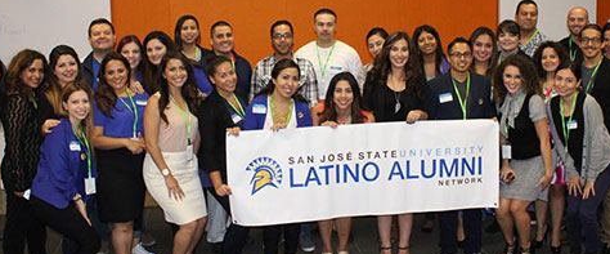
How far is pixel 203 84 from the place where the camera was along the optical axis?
4.82m

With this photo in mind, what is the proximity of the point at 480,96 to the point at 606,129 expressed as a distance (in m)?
0.83

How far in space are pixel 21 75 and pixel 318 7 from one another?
12.0 feet

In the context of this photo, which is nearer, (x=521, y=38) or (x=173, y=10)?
(x=521, y=38)

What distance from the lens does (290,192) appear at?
4.16m

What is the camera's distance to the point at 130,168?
4.04m

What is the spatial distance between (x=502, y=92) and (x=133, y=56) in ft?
8.02

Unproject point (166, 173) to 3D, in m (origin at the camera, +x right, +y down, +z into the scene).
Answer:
(-0.80, 0.27, 3.94)

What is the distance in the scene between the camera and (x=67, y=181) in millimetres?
3755

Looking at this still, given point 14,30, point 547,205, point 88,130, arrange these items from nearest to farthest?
point 88,130
point 547,205
point 14,30

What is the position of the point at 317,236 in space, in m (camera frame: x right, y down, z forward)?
(0.10, 0.85, 5.30)

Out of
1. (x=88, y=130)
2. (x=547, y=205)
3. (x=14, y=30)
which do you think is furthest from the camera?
(x=14, y=30)

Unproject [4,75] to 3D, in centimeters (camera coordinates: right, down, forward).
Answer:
(-177, -30, 403)

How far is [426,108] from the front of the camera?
14.2 ft

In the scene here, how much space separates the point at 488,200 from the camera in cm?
440

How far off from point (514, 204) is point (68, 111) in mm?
2813

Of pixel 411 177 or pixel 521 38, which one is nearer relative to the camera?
pixel 411 177

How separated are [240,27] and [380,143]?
3.15 m

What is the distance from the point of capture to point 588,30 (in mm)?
4546

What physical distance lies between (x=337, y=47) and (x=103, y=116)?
6.68ft

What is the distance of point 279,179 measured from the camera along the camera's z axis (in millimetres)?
4144

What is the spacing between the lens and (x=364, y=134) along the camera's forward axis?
4.21m
